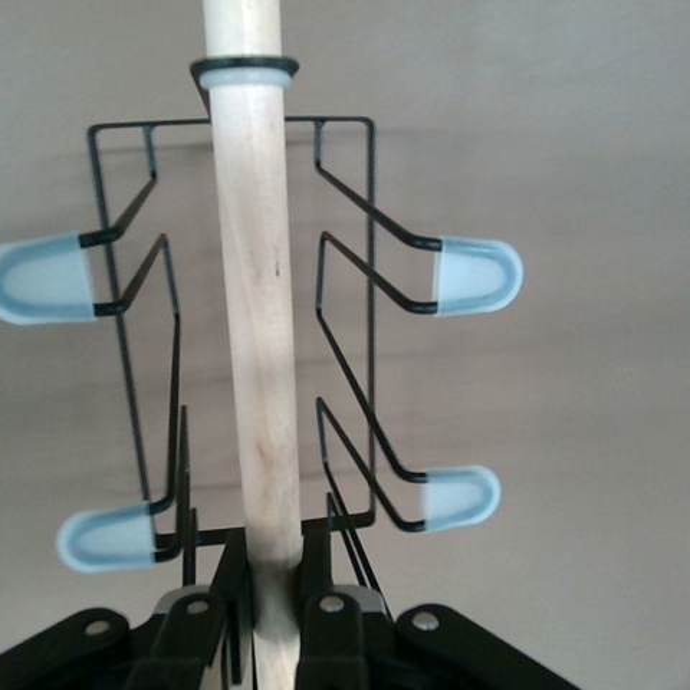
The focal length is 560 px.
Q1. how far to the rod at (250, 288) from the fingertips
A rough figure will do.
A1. Around 9 cm to the rod at (250, 288).

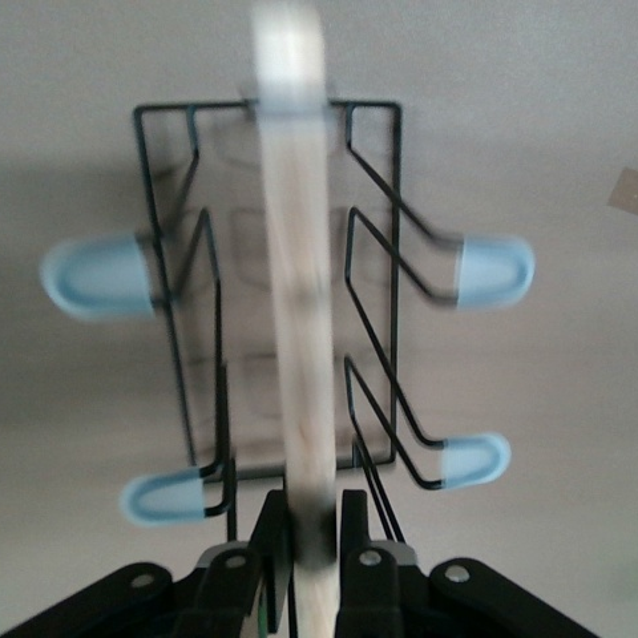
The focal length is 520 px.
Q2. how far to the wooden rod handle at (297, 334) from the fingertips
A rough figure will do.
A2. Around 7 cm to the wooden rod handle at (297, 334).

